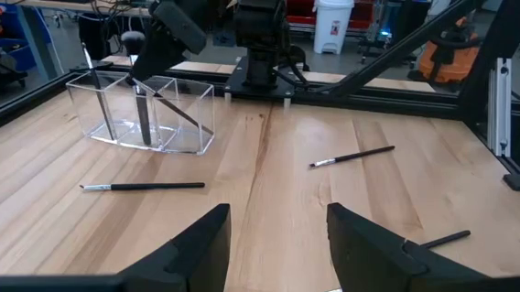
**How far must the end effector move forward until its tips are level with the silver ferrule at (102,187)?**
Roughly 210 millimeters

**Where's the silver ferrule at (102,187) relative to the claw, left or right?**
Left

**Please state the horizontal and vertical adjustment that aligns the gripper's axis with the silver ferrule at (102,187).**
Left 182 millimeters and down 80 millimeters

